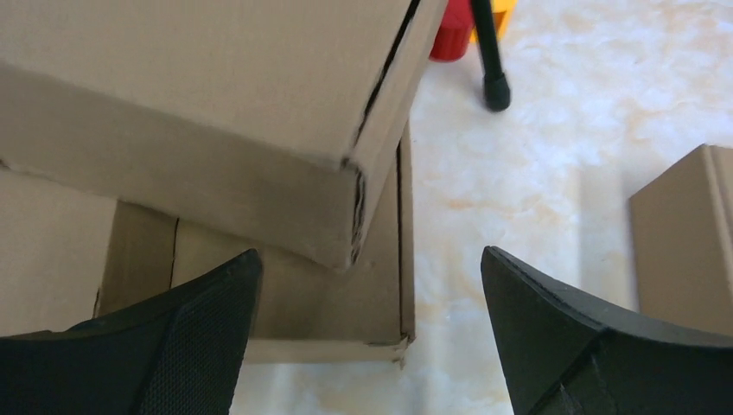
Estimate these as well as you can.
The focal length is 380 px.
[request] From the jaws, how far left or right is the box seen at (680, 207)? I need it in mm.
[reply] right 159
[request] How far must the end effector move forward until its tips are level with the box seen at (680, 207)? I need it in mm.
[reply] 41
